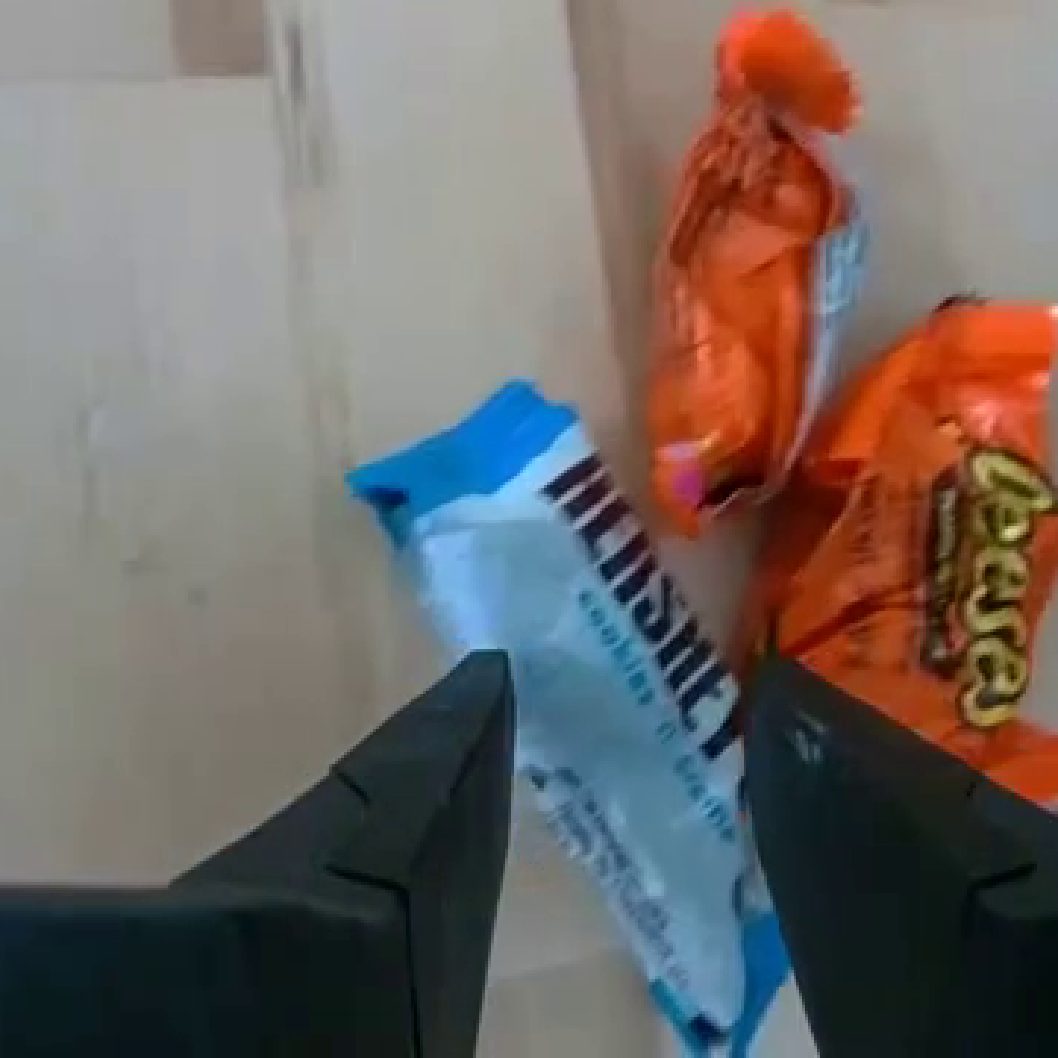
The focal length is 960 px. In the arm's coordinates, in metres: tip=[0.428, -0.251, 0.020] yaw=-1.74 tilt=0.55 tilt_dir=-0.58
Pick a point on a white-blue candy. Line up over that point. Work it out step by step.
White-blue candy: at (603, 739)
Where the gripper would land: (618, 701)
Error right in the image ≈ -0.001 m
Error up in the image ≈ -0.005 m
Image right, in the arm's axes = (cos(yaw), sin(yaw)) = (cos(-1.74), sin(-1.74)) = (-0.168, -0.986)
Image up, in the arm's axes = (-sin(yaw), cos(yaw)) = (0.986, -0.168)
Move = error right × image right + error up × image up = -0.001 × (-0.168, -0.986) + (-0.005) × (0.986, -0.168) = (-0.005, 0.002) m
New position = tip + move = (0.428, -0.251) + (-0.005, 0.002) = (0.423, -0.249) m
Length of the move = √((-0.005)² + 0.002²) = 0.005 m
Lined up before moving (within 0.02 m)? 0.005 < 0.02, so yes
